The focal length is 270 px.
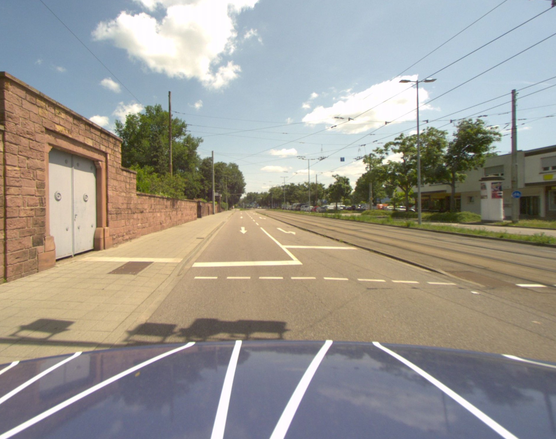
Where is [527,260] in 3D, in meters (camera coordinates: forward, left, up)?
(9.39, -7.37, -1.22)

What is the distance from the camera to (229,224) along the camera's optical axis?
2326 cm

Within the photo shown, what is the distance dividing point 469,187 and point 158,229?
38696 mm

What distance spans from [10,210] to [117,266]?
8.98ft

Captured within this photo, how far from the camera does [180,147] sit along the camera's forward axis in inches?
1808

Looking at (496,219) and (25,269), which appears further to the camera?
(496,219)

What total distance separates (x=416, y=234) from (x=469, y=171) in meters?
26.9

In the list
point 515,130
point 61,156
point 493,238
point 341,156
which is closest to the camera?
point 61,156

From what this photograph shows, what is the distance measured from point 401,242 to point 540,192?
28.1 metres

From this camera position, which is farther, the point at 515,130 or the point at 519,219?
the point at 519,219

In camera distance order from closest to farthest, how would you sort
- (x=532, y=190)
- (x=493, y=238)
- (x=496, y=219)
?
(x=493, y=238), (x=496, y=219), (x=532, y=190)

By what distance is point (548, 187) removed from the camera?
3111 centimetres

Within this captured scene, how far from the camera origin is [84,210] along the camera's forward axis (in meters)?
7.21

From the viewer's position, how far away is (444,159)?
32201mm

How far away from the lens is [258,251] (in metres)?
9.71

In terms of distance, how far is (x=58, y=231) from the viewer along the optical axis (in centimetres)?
610

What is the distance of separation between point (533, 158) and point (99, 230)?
126 feet

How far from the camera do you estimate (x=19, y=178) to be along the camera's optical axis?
4.56 meters

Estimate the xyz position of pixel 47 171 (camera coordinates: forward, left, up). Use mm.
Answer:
(5681, 5622, 1153)

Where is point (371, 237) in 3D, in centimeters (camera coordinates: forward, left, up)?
(1480, -466, -92)

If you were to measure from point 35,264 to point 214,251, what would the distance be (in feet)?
17.8

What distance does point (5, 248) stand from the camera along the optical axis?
14.2 feet

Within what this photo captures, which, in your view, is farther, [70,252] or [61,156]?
[70,252]
